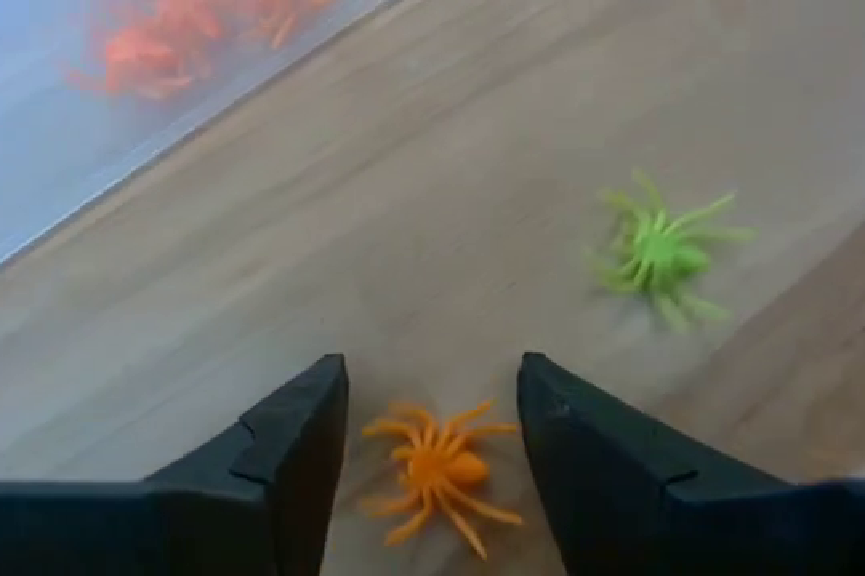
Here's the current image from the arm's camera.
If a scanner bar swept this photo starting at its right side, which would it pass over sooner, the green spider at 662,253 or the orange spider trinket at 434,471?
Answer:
the green spider
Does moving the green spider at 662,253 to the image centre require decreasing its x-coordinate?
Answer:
yes
